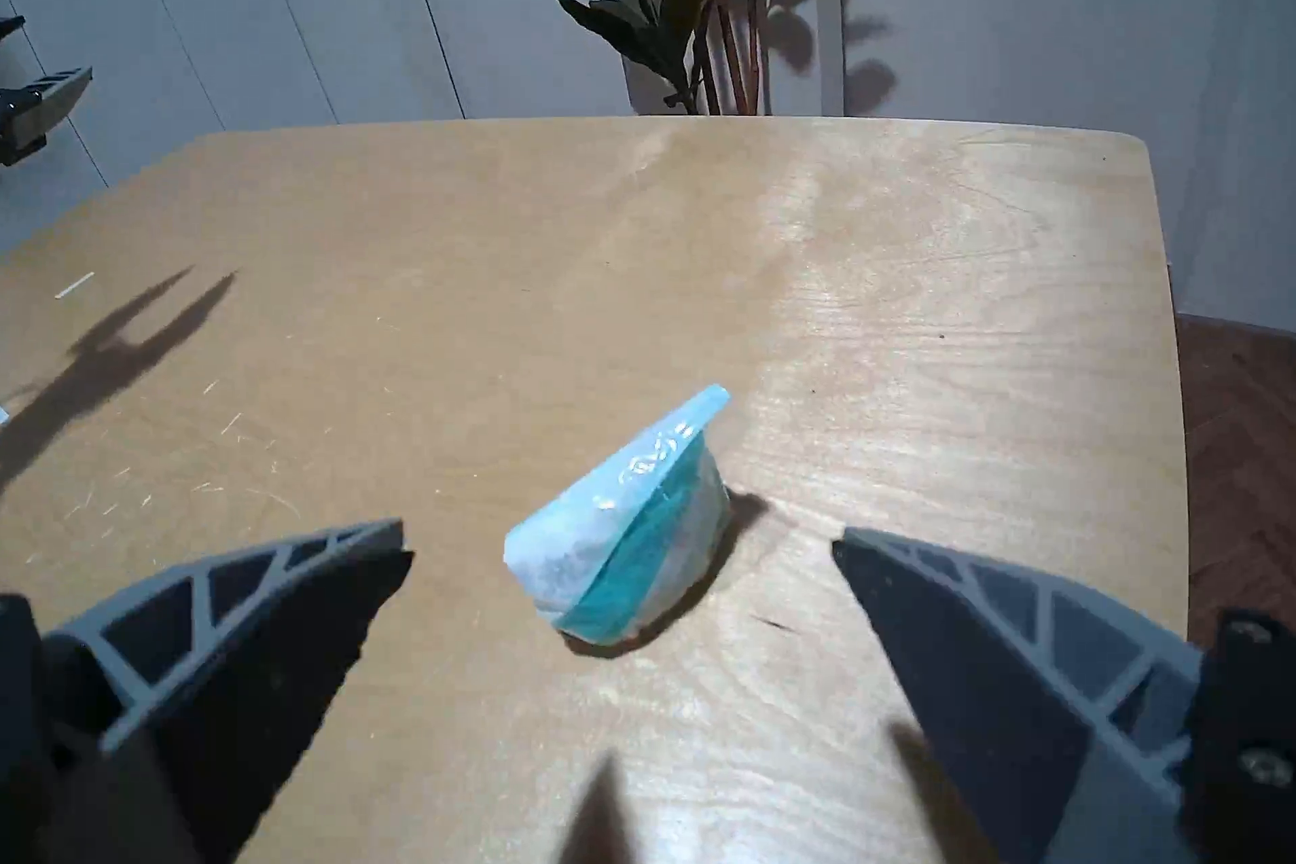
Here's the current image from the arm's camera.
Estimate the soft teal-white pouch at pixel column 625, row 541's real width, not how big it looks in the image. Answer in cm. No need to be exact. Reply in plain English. For the soft teal-white pouch at pixel column 625, row 541, the width is 5 centimetres.
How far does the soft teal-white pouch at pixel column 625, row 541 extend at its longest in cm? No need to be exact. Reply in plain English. From one end to the other, the soft teal-white pouch at pixel column 625, row 541 is roughly 7 centimetres.
